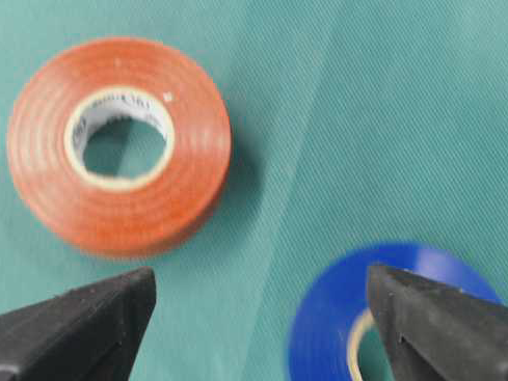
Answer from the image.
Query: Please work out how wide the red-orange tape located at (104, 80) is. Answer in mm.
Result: 72 millimetres.
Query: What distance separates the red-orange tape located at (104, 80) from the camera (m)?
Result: 0.225 metres.
